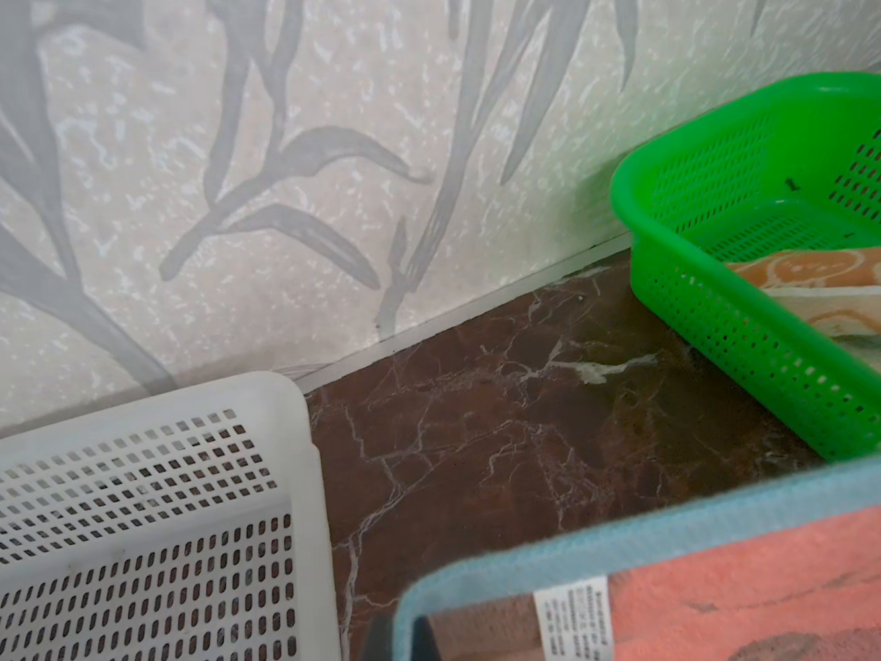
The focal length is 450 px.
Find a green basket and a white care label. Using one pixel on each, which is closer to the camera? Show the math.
Green basket: pixel (837, 161), depth ≈ 39.5 cm
White care label: pixel (572, 607), depth ≈ 9.4 cm
Compare the depths: 9.4 < 39.5
Closer: white care label
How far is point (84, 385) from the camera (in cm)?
35.9
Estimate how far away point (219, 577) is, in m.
0.314
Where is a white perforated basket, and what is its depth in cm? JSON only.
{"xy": [56, 607], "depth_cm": 32.2}
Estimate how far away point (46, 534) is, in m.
0.324
